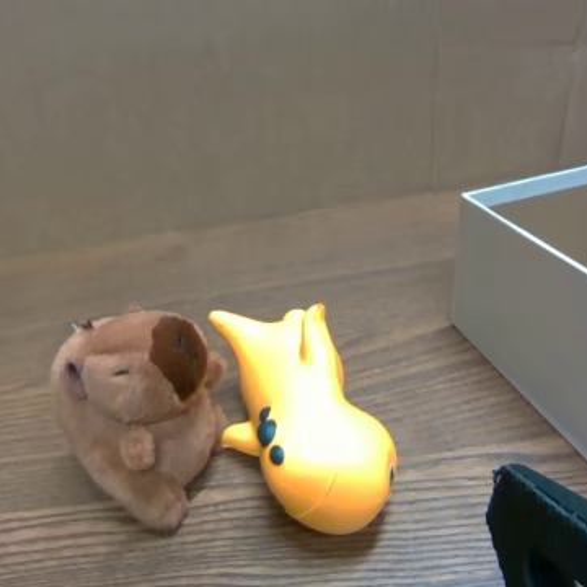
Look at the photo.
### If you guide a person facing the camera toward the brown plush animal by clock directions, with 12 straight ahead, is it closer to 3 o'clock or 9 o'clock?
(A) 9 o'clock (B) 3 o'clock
(B) 3 o'clock

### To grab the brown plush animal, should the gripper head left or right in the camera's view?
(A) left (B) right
(A) left

